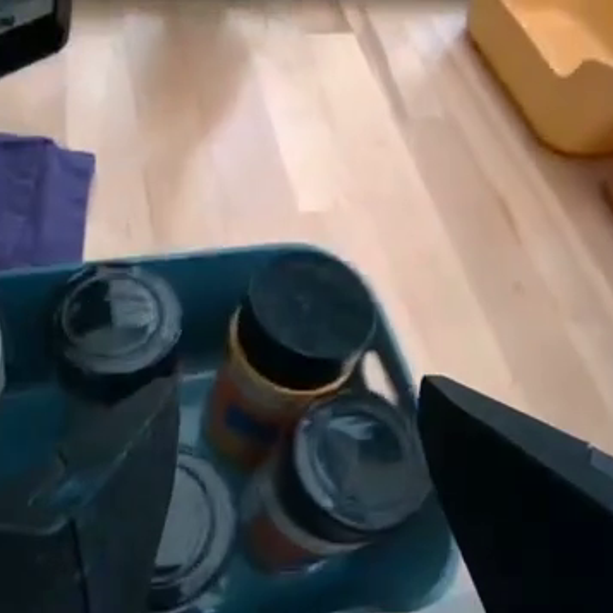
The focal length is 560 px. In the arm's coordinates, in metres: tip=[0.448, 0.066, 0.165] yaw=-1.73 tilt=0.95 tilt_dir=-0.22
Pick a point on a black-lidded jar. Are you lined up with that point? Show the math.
Black-lidded jar: pixel (351, 473)
Going straight down, the gripper lands at: (253, 531)
Offset right in the image ≈ 0.024 m
Offset up in the image ≈ 0.006 m
Image right, in the arm's axes = (cos(yaw), sin(yaw)) = (cos(-1.73), sin(-1.73)) = (-0.159, -0.987)
Image up, in the arm's axes = (-sin(yaw), cos(yaw)) = (0.987, -0.159)
Move = offset right × image right + offset up × image up = 0.024 × (-0.159, -0.987) + 0.006 × (0.987, -0.159) = (0.002, -0.025) m
Target = tip + move = (0.448, 0.066) + (0.002, -0.025) = (0.450, 0.041) m
Length of the move = √(0.002² + (-0.025)²) = 0.025 m
Lined up (within 0.02 m)? 0.025 ≥ 0.02, so no
